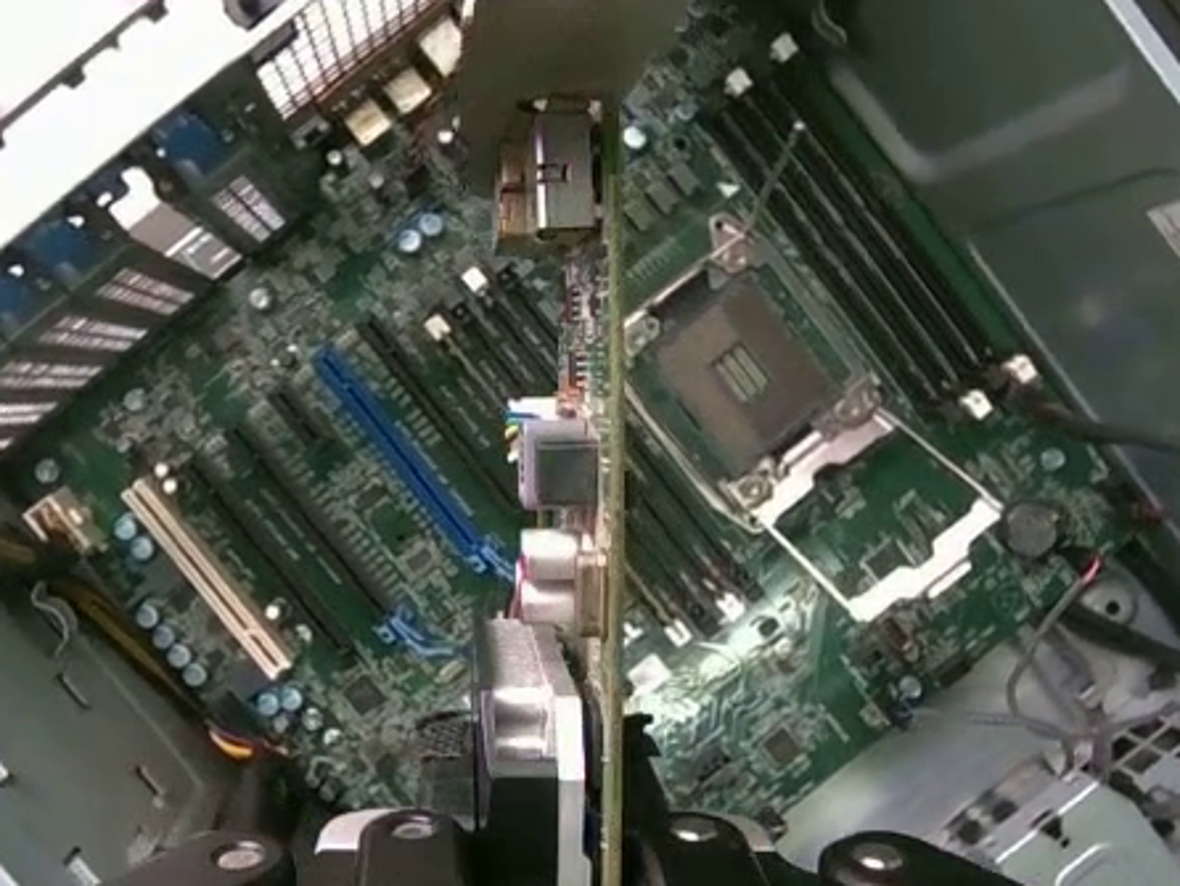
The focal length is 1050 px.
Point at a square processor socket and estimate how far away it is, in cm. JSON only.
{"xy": [728, 363], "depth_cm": 38.4}
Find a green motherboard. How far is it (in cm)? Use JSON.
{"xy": [310, 416], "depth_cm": 37.5}
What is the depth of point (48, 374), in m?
0.321
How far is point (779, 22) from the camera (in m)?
0.378
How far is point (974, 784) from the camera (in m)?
0.409
